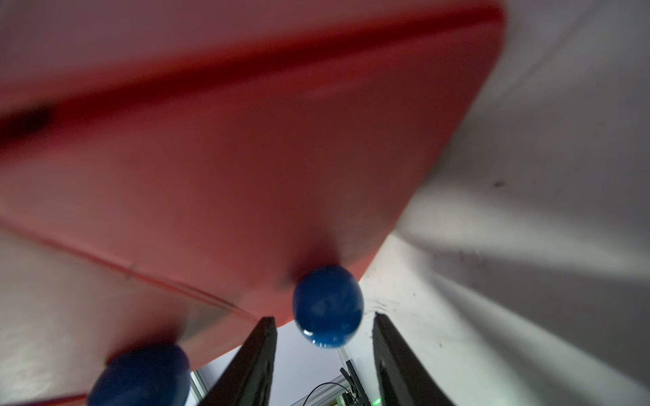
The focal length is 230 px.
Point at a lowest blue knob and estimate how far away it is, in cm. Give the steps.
Position in the image: (327, 305)
Endpoints: (292, 303), (363, 303)
Apparent size = 363 − 292 = 71 px
Actual size ≈ 2.9 cm
Distance from the camera = focal length × actual size / apparent size = 230 × 2.9 / 71 = 9.4 cm
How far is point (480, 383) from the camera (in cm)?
8.2
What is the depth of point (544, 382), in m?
0.057
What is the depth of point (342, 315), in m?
0.087
